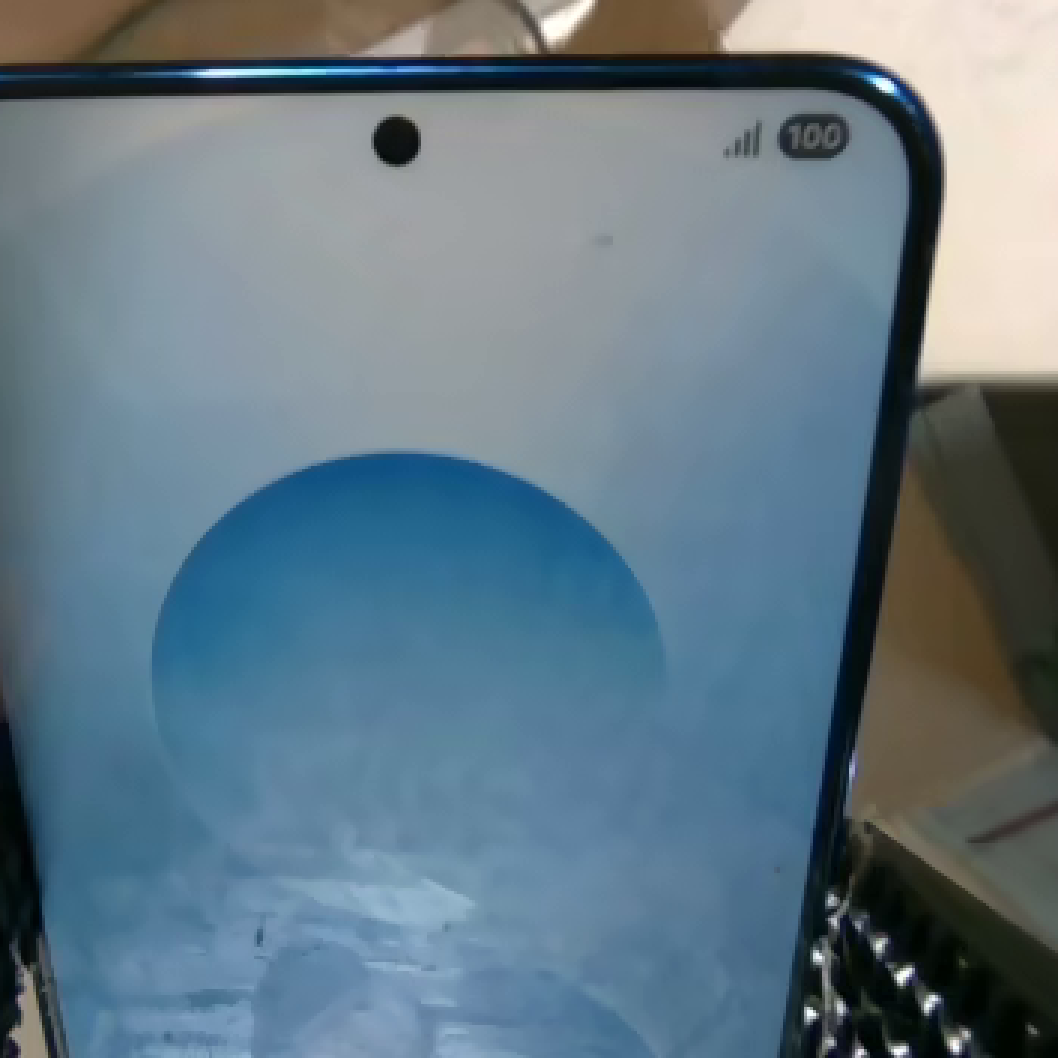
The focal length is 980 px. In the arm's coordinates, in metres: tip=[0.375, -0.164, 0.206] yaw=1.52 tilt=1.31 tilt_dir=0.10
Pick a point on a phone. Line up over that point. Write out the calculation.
Phone: at (416, 342)
Spot straight below the gripper: (419, 864)
Error right in the image ≈ 0.023 m
Error up in the image ≈ 0.013 m
Image right, in the arm's axes = (cos(yaw), sin(yaw)) = (cos(1.52), sin(1.52)) = (0.051, 0.999)
Image up, in the arm's axes = (-sin(yaw), cos(yaw)) = (-0.999, 0.051)
Move = error right × image right + error up × image up = 0.023 × (0.051, 0.999) + 0.013 × (-0.999, 0.051) = (-0.012, 0.024) m
Goal = tip + move = (0.375, -0.164) + (-0.012, 0.024) = (0.363, -0.140) m
Distance to move = √((-0.012)² + 0.024²) = 0.027 m
Already lined up (within 0.02 m)? 0.027 ≥ 0.02, so no
